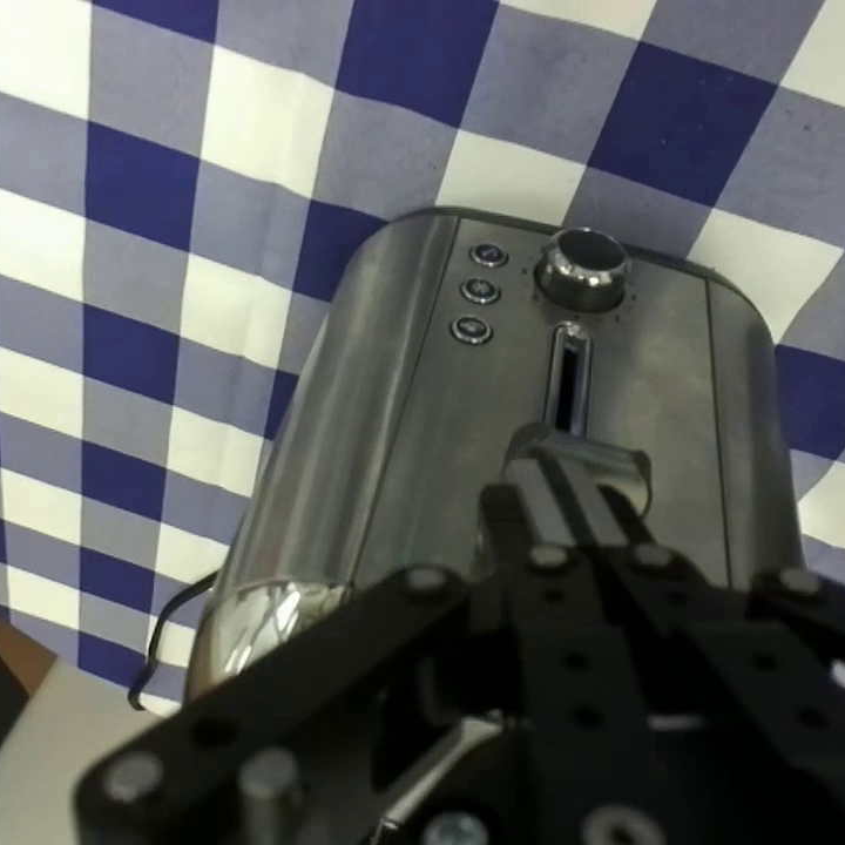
### Depth estimate for the press handle, please.
around 17.7 cm

### Can I get the width of the round dial?
around 2.5 cm

### how far away is the round dial from the camera in this shot
around 24.3 cm

